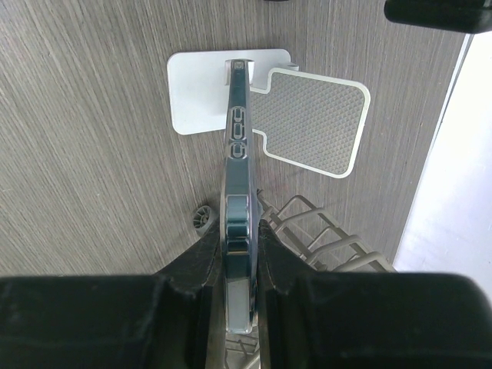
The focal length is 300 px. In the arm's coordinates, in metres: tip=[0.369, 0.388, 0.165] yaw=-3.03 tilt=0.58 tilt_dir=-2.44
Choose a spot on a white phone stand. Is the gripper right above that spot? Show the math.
White phone stand: pixel (198, 88)
Going straight down, the gripper lands at: (165, 126)
Offset right in the picture ≈ 0.030 m
Offset up in the picture ≈ 0.031 m
Picture right, in the arm's axes = (cos(yaw), sin(yaw)) = (cos(-3.03), sin(-3.03)) = (-0.994, -0.111)
Picture up, in the arm's axes = (-sin(yaw), cos(yaw)) = (0.111, -0.994)
Move = offset right * picture right + offset up * picture up = 0.030 * (-0.994, -0.111) + 0.031 * (0.111, -0.994) = (-0.026, -0.034) m
New position = tip + move = (0.369, 0.388) + (-0.026, -0.034) = (0.343, 0.354) m
Distance to move = sqrt((-0.026)^2 + (-0.034)^2) = 0.043 m
Lined up (within 0.02 m)? 0.043 >= 0.02, so no
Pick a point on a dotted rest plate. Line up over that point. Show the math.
Dotted rest plate: pixel (311, 123)
Going straight down, the gripper lands at: (165, 126)
Offset right in the picture ≈ 0.073 m
Offset up in the picture ≈ 0.023 m
Picture right, in the arm's axes = (cos(yaw), sin(yaw)) = (cos(-3.03), sin(-3.03)) = (-0.994, -0.111)
Picture up, in the arm's axes = (-sin(yaw), cos(yaw)) = (0.111, -0.994)
Move = offset right * picture right + offset up * picture up = 0.073 * (-0.994, -0.111) + 0.023 * (0.111, -0.994) = (-0.070, -0.031) m
New position = tip + move = (0.369, 0.388) + (-0.070, -0.031) = (0.299, 0.357) m
Distance to move = sqrt((-0.070)^2 + (-0.031)^2) = 0.077 m
Lined up before moving (within 0.02 m)? 0.077 >= 0.02, so no
